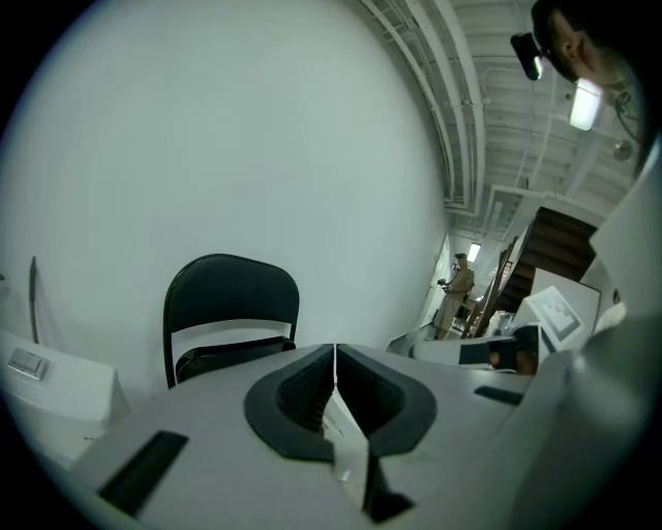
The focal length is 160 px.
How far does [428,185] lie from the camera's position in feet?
4.593

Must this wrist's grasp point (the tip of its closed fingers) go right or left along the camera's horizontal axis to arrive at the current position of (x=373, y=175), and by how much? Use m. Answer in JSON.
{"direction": "right", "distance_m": 0.208}

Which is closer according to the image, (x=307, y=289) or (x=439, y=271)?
(x=307, y=289)

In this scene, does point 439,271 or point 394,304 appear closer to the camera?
point 394,304

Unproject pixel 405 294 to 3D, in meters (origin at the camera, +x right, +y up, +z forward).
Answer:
(0.847, -0.326, 1.736)

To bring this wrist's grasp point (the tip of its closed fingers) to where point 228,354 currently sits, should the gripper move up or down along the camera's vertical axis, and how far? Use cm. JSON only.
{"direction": "down", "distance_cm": 19.8}

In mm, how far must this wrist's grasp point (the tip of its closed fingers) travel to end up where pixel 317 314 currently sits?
694

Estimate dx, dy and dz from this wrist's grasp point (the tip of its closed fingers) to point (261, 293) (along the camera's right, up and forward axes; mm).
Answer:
(-248, -33, 370)

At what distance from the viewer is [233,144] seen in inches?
12.80

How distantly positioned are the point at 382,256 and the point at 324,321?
23.32 inches

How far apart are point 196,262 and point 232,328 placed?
242 mm

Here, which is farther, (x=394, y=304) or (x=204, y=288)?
(x=394, y=304)

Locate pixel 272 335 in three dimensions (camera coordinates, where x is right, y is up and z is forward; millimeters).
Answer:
(-242, -271, 560)

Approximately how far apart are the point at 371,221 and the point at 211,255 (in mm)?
780

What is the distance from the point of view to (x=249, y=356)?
424 millimetres

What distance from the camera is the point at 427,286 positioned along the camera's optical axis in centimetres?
254.8

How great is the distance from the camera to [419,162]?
111.4cm

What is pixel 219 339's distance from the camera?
40.0 cm

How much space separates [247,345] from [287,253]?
0.340m

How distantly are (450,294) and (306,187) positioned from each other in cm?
330.6

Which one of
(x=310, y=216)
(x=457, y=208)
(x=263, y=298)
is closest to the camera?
(x=263, y=298)

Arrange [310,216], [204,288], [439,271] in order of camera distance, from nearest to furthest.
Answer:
1. [204,288]
2. [310,216]
3. [439,271]

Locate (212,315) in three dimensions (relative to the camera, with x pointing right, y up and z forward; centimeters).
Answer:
(-33.8, -13.4, 35.9)

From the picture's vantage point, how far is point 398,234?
1.158 meters

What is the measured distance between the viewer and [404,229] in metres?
1.214

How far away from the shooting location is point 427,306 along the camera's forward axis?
10.542 ft

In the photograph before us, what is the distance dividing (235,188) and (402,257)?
1.327m
